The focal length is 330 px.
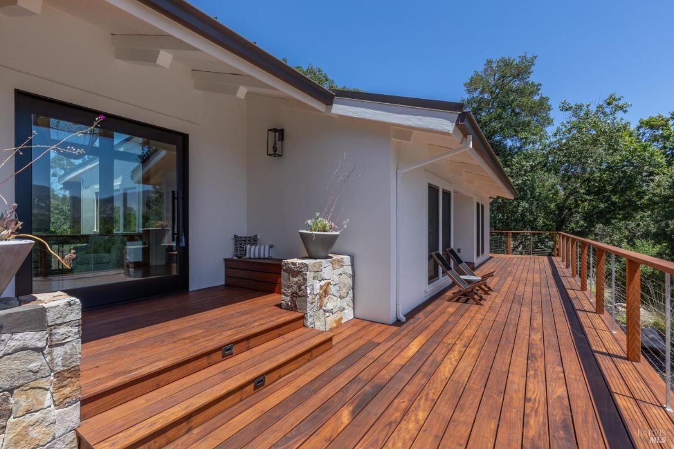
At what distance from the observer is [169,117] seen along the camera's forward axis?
3.87 metres

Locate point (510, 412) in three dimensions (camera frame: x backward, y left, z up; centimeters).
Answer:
(-206, -109, -118)

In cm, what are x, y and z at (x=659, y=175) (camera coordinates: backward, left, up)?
(-1320, -1287, 196)

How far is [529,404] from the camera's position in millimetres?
2150

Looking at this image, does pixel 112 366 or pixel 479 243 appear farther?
pixel 479 243

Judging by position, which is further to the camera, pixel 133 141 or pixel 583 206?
pixel 583 206

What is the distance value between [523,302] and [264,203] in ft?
13.3

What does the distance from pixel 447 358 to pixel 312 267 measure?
4.78 feet

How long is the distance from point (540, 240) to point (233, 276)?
1489 cm

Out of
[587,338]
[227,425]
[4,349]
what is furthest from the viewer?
[587,338]

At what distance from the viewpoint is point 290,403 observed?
213 cm

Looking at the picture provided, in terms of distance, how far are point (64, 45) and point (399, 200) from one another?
3.59 m

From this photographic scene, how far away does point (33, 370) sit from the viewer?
4.73 ft

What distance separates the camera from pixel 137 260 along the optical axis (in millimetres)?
3623

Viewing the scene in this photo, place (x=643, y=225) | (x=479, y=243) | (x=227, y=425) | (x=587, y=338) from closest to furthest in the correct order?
(x=227, y=425) < (x=587, y=338) < (x=479, y=243) < (x=643, y=225)

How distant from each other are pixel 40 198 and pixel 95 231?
527 millimetres

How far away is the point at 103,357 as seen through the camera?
2.15 metres

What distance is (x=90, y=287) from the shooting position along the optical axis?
3221 mm

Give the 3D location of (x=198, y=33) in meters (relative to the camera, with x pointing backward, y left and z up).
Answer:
(-2.28, 0.96, 1.32)

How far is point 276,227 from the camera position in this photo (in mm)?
4559

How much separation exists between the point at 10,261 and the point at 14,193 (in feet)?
6.09

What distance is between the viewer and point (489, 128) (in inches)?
667

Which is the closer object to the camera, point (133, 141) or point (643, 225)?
point (133, 141)
